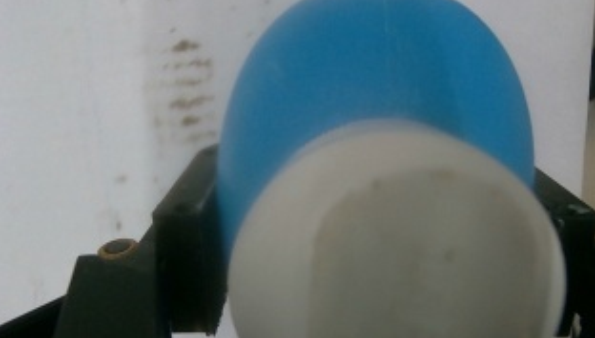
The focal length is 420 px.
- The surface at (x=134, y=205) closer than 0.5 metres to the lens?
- Yes
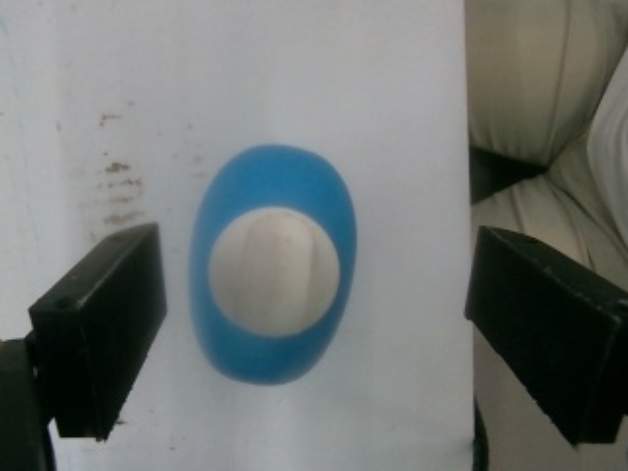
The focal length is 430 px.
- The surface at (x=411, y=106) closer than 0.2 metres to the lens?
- No
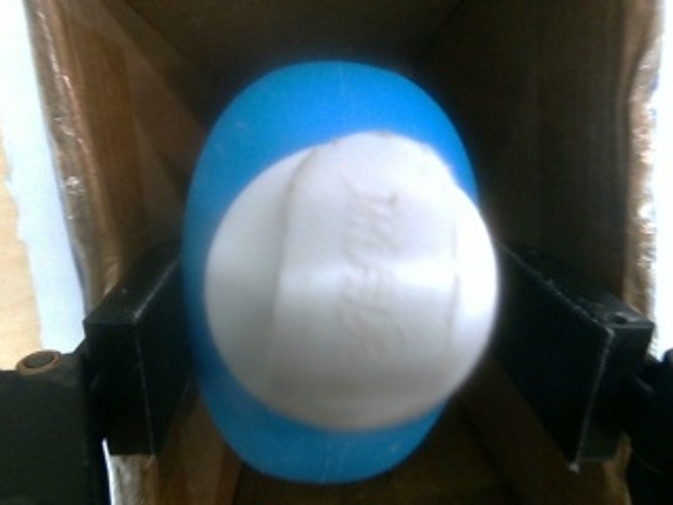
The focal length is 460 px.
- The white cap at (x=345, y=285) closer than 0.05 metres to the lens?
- No
